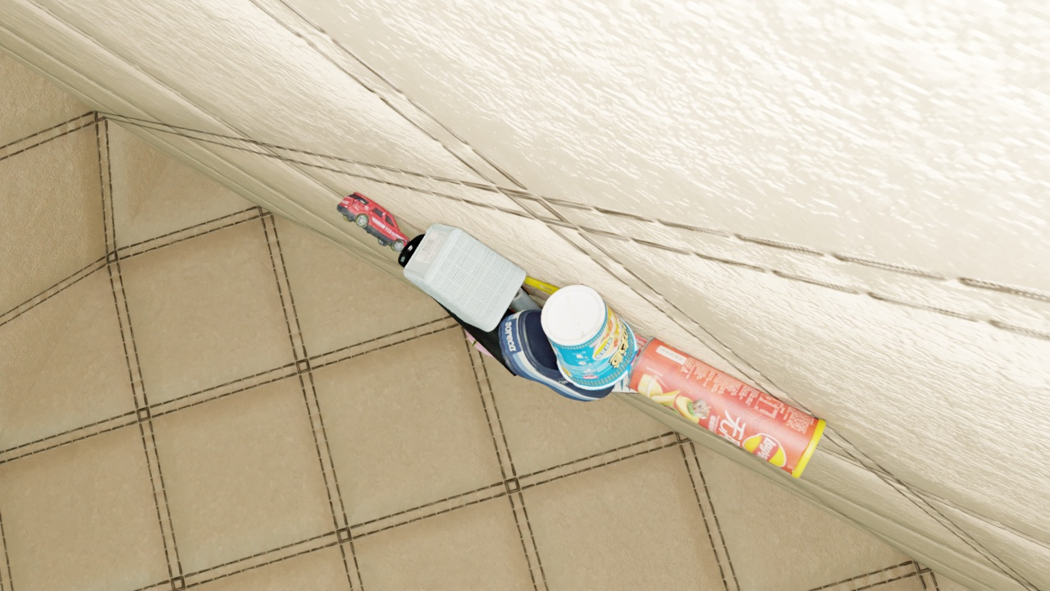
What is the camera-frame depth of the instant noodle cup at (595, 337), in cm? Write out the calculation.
Edges: (549, 297), (624, 378)
Physical size across the line of sight ~ 12.4 cm
Size in the image = sqrt((624 - 549)**2 + (378 - 297)**2) = 110 px
Focal length ~ 750 px
Depth = focal length * physical size / size in the image = 750 * 12.4 / 110 = 84.5 cm
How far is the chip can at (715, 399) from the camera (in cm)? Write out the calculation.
Edges: (633, 361), (814, 451)
Physical size across the line of sight ~ 23.2 cm
Size in the image = sqrt((814 - 633)**2 + (451 - 361)**2) = 202 px
Depth = focal length * physical size / size in the image = 750 * 23.2 / 202 = 86.1 cm
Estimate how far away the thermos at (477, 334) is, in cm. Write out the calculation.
Edges: (397, 261), (505, 360)
Physical size across the line of sight ~ 21.3 cm
Size in the image = sqrt((505 - 397)**2 + (360 - 261)**2) = 147 px
Depth = focal length * physical size / size in the image = 750 * 21.3 / 147 = 108.7 cm
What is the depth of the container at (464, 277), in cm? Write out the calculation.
Edges: (417, 246), (509, 306)
Physical size across the line of sight ~ 13.5 cm
Size in the image = sqrt((509 - 417)**2 + (306 - 246)**2) = 110 px
Depth = focal length * physical size / size in the image = 750 * 13.5 / 110 = 92.0 cm
